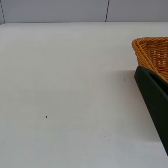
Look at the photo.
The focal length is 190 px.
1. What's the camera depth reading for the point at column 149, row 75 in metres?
0.115
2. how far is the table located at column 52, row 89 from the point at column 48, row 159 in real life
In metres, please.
0.168
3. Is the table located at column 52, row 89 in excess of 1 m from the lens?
No
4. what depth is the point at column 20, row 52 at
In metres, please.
0.534
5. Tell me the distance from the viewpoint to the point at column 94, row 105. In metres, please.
0.399
